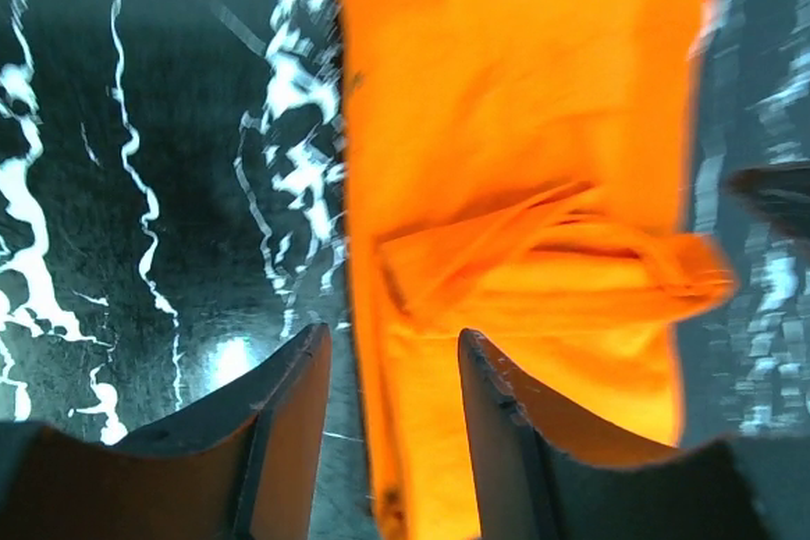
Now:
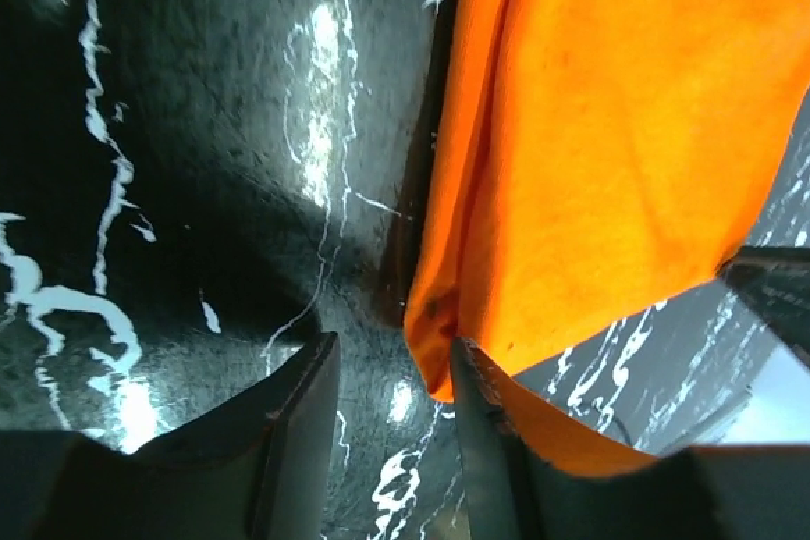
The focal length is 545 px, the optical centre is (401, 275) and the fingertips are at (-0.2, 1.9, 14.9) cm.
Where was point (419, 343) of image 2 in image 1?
[384, 523]
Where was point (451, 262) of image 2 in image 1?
[391, 466]
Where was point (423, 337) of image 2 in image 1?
[386, 519]
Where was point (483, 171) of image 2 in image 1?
[391, 410]
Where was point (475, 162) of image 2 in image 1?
[386, 405]
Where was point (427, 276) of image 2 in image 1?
[379, 476]
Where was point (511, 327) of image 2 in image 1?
[433, 510]
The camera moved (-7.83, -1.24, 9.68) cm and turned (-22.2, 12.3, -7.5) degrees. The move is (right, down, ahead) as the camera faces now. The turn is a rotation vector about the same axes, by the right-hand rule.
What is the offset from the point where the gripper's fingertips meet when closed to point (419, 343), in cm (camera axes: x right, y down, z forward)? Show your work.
Match in image 1: (384, 523)
Lens distortion: small
Corrected for the turn = (384, 523) rotated by (22.2, -12.3, 7.5) degrees = (253, 289)
Parallax in x = 253 - 419 = -166 px
Pixels from centre = 253 - 401 = -148 px
Depth = (focal length · move right - pixels from centre · move ahead) / parallax = (545 · (-7.83) - (-148) · 9.68) / (-166) = (-4267.35 - (-1432.64)) / (-166) = -2834.71 / (-166) = 17.1 cm
Right of the camera = (x - centre x) · depth / focal length = (419 - 401) · 17.1 / 545 = 0.6 cm
Down from the camera = (y - centre y) · depth / focal length = (343 - 275) · 17.1 / 545 = 2.1 cm
Offset = (right, down, depth) - fingertips = (0.6, 2.1, 17.1) - (-0.2, 1.9, 14.9) = (0.8, 0.2, 2.2) cm
Between the fingers? maybe
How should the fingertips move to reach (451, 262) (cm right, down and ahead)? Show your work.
Match in image 1: (391, 466)
Lens distortion: small
Corrected for the turn = (391, 466) rotated by (22.2, -12.3, 7.5) degrees = (264, 239)
Parallax in x = 264 - 451 = -187 px
Pixels from centre = 264 - 401 = -137 px
Depth = (focal length · move right - pixels from centre · move ahead) / parallax = (545 · (-7.83) - (-137) · 9.68) / (-187) = (-4267.35 - (-1326.16)) / (-187) = -2941.19 / (-187) = 15.7 cm
Right of the camera = (x - centre x) · depth / focal length = (451 - 401) · 15.7 / 545 = 1.4 cm
Down from the camera = (y - centre y) · depth / focal length = (262 - 275) · 15.7 / 545 = -0.4 cm
Offset = (right, down, depth) - fingertips = (1.4, -0.4, 15.7) - (-0.2, 1.9, 14.9) = (1.6, -2.3, 0.8) cm
Between the fingers? no
